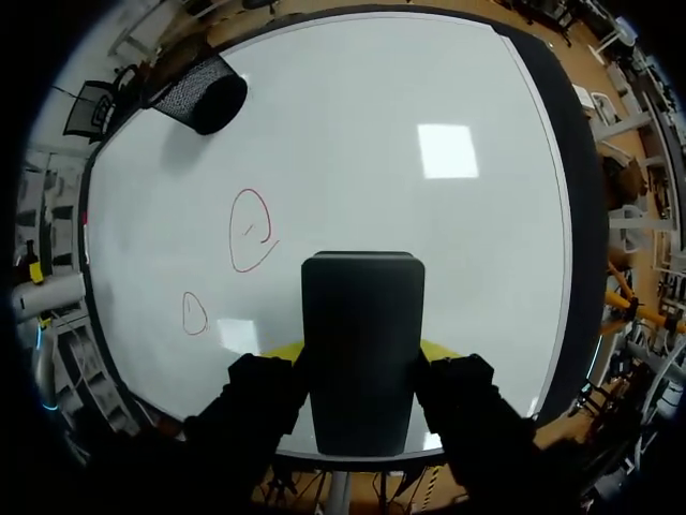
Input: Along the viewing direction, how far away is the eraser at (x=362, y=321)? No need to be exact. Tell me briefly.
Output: Roughly 8 cm from the viewpoint.
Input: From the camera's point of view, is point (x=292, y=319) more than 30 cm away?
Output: no
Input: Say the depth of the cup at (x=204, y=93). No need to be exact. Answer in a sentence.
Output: It's roughly 15 cm from the lens.
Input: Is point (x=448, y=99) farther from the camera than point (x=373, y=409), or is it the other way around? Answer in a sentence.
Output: Point (x=448, y=99) is further away.
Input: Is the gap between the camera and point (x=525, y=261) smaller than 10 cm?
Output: no
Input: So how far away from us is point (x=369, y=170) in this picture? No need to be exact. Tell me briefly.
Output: Roughly 18 cm.
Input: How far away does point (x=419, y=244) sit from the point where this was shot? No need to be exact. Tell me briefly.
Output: Roughly 18 cm.
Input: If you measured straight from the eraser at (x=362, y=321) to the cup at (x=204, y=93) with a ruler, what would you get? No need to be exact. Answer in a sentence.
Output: I'd say 27 cm.
